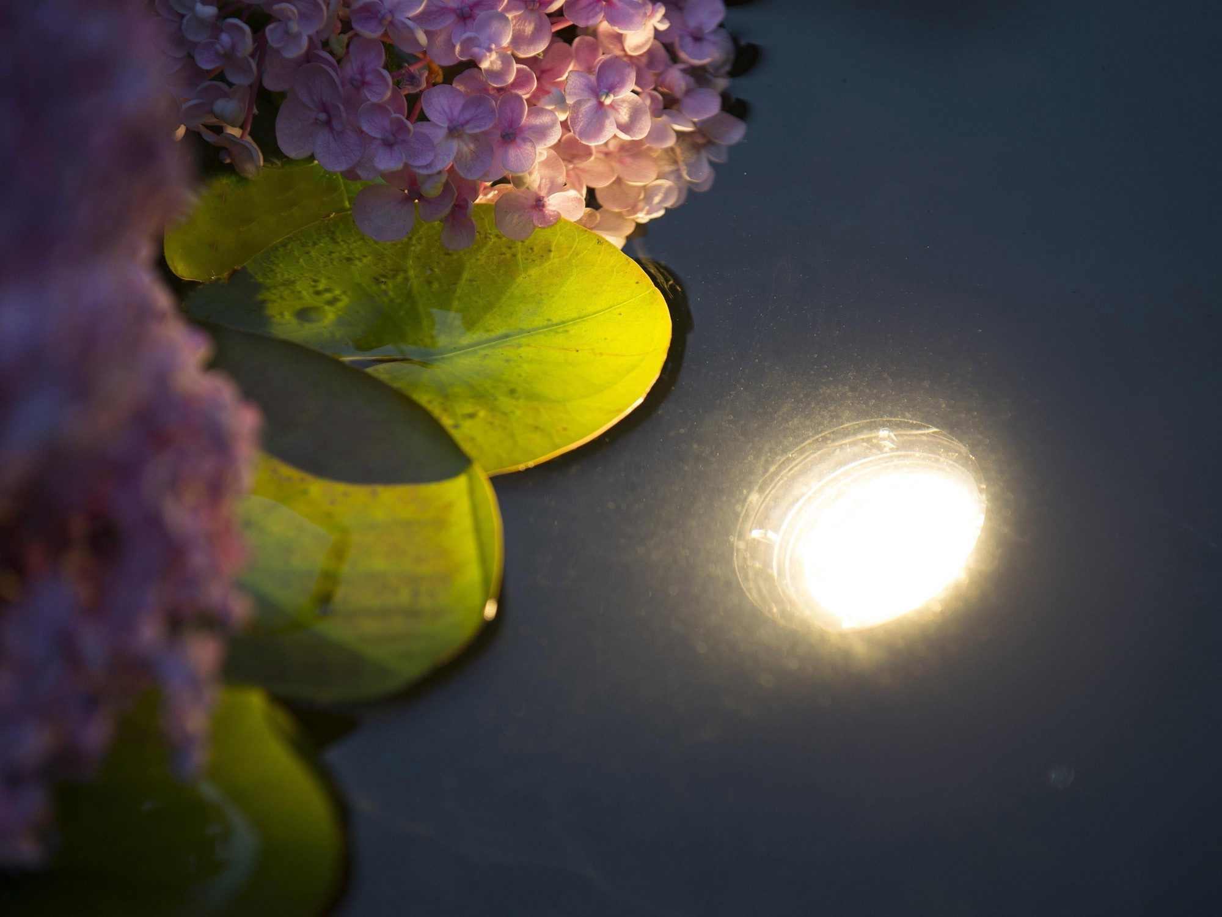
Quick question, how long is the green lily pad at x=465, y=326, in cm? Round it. It's 14 centimeters long.
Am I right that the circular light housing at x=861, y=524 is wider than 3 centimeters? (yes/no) yes
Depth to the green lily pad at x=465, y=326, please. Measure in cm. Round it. The camera is 39 centimeters from the green lily pad at x=465, y=326.
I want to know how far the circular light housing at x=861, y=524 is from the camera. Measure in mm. 364 millimeters from the camera.
